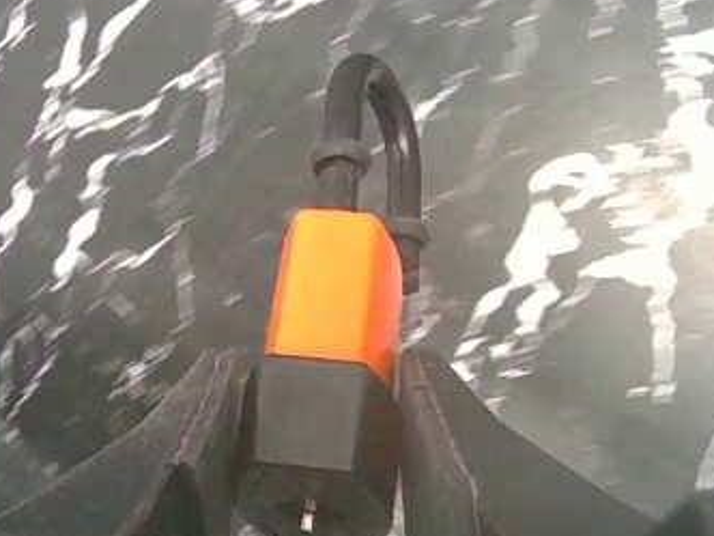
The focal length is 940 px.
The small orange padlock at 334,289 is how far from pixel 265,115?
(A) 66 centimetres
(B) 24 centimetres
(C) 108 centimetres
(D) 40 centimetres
(B) 24 centimetres
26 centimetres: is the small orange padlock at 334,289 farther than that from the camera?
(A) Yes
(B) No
(B) No
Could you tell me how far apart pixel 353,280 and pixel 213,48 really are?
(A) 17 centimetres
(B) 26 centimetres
(B) 26 centimetres
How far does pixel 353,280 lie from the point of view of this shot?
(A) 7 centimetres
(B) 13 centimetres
(B) 13 centimetres
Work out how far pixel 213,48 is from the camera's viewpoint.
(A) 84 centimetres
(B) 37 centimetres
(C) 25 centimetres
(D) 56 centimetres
(B) 37 centimetres
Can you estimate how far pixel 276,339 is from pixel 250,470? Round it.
2 centimetres
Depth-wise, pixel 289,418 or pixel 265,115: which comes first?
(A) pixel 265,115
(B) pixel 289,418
(B) pixel 289,418
